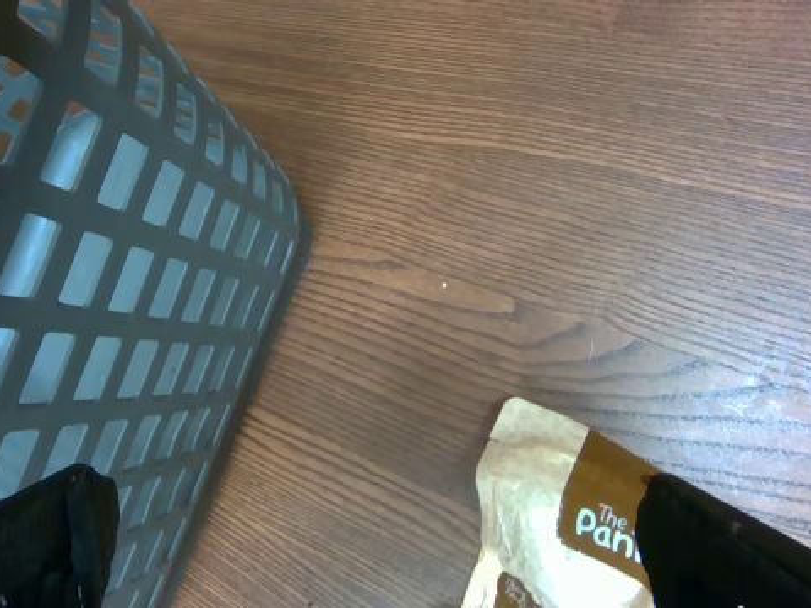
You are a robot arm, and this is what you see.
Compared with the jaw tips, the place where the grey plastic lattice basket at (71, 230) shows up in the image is higher.
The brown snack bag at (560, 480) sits 19.6 cm from the gripper's fingertips.
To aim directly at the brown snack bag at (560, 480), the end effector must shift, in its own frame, down.
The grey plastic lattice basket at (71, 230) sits 14.0 cm from the gripper's fingertips.
